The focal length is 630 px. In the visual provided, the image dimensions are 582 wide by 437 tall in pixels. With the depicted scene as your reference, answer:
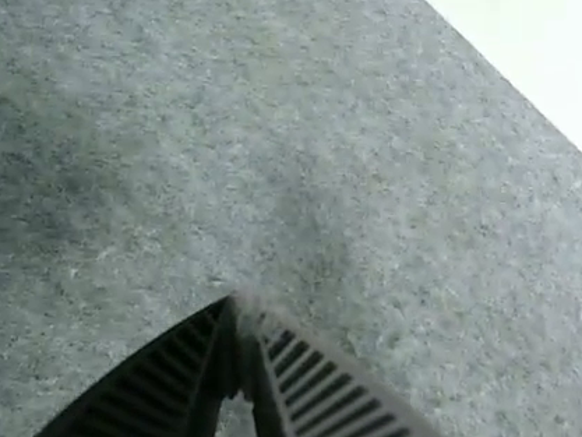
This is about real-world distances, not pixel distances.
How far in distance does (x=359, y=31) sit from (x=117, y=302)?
244mm

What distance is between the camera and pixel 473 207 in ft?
1.22

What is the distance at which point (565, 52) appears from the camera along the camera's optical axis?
0.41 metres

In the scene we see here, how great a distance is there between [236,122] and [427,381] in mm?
164

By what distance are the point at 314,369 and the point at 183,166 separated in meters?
0.22

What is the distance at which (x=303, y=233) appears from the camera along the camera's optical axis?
0.32 metres

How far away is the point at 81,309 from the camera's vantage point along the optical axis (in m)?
0.26

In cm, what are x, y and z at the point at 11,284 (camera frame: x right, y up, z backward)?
(-11.3, -2.7, -25.4)

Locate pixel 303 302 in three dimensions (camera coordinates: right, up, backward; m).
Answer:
(0.006, -0.040, -0.299)

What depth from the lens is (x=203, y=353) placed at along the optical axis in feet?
0.37

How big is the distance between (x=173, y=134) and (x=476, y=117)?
0.664 ft

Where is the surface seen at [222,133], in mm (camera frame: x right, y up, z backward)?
(-36, 45, -331)

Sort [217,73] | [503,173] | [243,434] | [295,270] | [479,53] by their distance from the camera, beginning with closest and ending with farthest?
1. [243,434]
2. [295,270]
3. [217,73]
4. [503,173]
5. [479,53]

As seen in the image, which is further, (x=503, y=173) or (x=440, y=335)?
(x=503, y=173)

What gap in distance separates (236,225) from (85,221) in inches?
2.78

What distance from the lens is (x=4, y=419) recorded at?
9.04 inches

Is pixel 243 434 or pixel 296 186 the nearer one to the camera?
pixel 243 434

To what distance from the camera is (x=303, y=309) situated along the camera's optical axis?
297mm

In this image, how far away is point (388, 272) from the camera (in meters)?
0.33

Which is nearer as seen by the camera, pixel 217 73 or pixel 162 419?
pixel 162 419

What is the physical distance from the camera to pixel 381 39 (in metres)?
0.41

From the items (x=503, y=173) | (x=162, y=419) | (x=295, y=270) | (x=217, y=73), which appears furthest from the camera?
(x=503, y=173)

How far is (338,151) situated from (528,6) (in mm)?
171
